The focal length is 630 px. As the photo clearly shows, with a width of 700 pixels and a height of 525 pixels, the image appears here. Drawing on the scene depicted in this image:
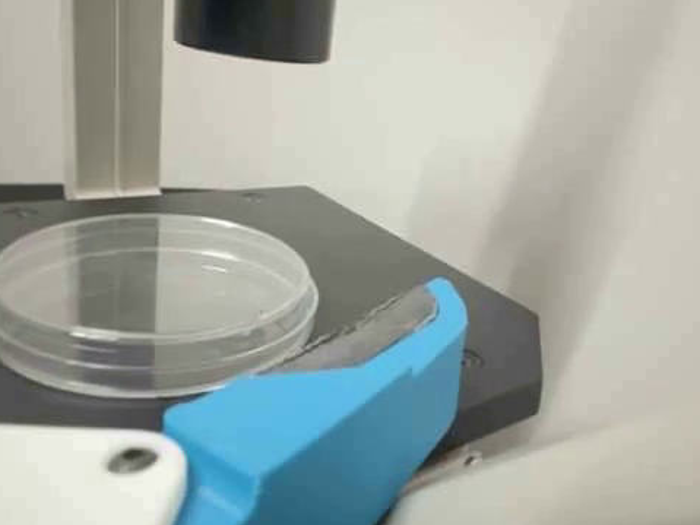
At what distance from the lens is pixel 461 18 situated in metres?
0.47

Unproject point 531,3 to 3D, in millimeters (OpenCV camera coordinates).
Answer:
(129, -185, 444)

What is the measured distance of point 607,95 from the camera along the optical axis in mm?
429

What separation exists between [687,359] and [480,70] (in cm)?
25.4

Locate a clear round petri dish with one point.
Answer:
(148, 294)

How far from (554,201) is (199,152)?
36.7cm

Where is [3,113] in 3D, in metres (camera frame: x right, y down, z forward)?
(-0.366, -0.158, 0.682)

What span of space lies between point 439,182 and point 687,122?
0.607 feet

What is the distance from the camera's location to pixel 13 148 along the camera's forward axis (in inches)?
27.57

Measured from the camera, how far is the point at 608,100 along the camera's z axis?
1.407 feet

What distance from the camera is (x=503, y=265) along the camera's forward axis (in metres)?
0.50

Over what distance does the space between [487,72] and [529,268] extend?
15.4 cm

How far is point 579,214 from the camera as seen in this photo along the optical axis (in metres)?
0.46

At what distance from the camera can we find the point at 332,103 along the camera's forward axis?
1.838ft

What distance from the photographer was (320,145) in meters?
0.58
